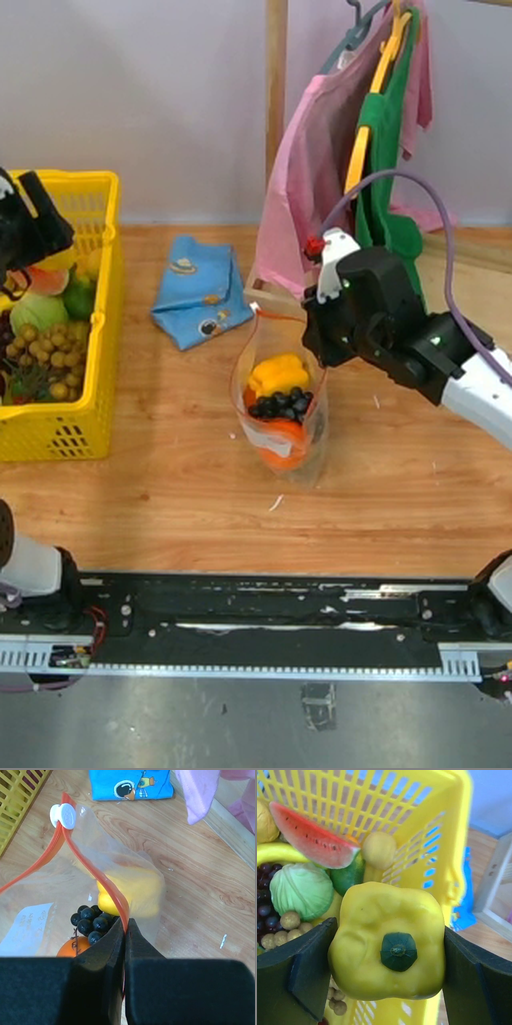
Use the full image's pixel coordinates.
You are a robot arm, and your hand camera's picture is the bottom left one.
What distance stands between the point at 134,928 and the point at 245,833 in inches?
11.15

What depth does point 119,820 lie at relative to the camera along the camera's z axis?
396 millimetres

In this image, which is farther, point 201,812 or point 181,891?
point 181,891

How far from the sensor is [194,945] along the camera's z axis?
35.8 centimetres

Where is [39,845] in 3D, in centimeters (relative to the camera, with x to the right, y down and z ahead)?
(-17.5, -10.5, 42.0)

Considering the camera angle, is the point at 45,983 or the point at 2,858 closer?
the point at 45,983

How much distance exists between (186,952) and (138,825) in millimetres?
250

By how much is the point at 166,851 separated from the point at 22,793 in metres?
0.286

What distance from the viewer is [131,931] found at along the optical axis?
0.369 feet

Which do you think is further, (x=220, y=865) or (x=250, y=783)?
(x=220, y=865)

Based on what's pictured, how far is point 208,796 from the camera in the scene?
0.159 metres

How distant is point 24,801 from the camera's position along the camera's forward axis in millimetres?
406

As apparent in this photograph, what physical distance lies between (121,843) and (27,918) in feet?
0.777

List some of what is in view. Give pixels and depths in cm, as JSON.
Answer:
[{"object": "part-filled zip-top bag", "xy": [36, 892], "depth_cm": 41.3}]

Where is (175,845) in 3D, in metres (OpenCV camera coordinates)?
(0.088, -0.096, 0.375)

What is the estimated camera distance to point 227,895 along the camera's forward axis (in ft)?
1.163

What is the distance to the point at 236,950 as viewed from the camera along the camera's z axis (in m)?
0.346

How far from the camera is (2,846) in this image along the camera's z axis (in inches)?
16.32
